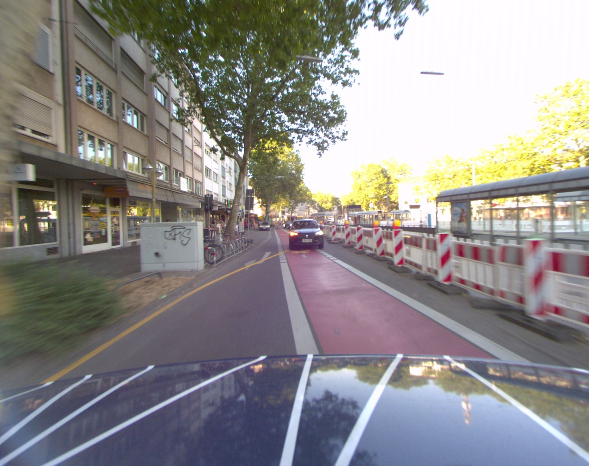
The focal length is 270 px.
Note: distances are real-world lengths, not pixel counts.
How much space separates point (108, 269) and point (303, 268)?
6.70m

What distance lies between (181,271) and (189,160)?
21.1 metres

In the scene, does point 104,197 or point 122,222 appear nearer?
point 104,197

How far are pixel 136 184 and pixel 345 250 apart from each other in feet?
33.9

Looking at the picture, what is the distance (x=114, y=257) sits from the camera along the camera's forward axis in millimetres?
12407

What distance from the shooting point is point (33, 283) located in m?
3.15

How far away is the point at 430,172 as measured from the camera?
2224 inches

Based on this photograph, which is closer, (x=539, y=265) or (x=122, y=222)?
(x=539, y=265)

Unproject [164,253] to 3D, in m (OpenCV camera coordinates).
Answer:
(-3.85, 0.61, 8.25)

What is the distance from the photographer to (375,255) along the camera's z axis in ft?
34.5

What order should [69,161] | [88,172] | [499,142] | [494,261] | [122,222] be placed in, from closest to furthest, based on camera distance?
[494,261]
[69,161]
[88,172]
[122,222]
[499,142]

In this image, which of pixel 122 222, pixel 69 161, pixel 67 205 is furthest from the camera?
pixel 122 222

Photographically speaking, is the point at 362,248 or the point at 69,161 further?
the point at 362,248

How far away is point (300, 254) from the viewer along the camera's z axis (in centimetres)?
1295

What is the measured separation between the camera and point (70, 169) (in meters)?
8.74

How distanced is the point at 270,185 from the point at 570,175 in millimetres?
44258

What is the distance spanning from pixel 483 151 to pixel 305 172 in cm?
3629

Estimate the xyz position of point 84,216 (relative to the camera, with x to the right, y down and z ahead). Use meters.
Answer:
(-9.32, -0.74, 12.49)

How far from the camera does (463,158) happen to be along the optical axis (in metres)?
54.1

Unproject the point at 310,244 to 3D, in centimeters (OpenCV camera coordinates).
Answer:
(93, 57, 1413)

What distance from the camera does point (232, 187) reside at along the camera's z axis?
160 ft

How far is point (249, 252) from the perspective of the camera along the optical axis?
14652mm

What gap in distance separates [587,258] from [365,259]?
7.11 meters
